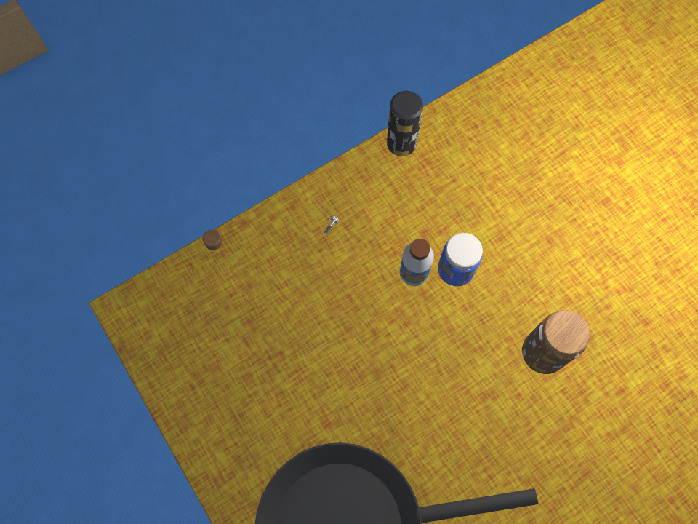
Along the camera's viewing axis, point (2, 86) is 2352 mm out.
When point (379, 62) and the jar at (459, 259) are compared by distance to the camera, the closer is the jar at (459, 259).
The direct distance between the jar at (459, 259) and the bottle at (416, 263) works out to 67 mm.
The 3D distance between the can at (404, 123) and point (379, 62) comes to 1257 mm.
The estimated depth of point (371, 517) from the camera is 1104 mm.
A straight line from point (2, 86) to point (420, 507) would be 1973 mm long.
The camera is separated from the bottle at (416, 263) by 1138 mm.
